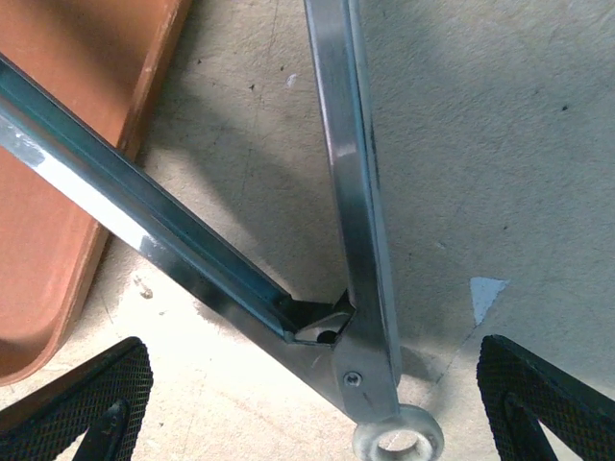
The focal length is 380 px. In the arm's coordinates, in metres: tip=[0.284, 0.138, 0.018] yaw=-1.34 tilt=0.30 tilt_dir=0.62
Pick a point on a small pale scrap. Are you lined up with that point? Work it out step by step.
Small pale scrap: pixel (486, 294)
Spot straight below the gripper: (313, 356)
Error right in the image ≈ 0.045 m
Error up in the image ≈ 0.013 m
Image right, in the arm's axes = (cos(yaw), sin(yaw)) = (cos(-1.34), sin(-1.34)) = (0.229, -0.973)
Image up, in the arm's axes = (-sin(yaw), cos(yaw)) = (0.973, 0.229)
Move = error right * image right + error up * image up = 0.045 * (0.229, -0.973) + 0.013 * (0.973, 0.229) = (0.023, -0.041) m
Target = tip + move = (0.284, 0.138) + (0.023, -0.041) = (0.307, 0.097) m
Length of the move = sqrt(0.023^2 + (-0.041)^2) = 0.047 m
Lined up (within 0.02 m)? 0.047 >= 0.02, so no
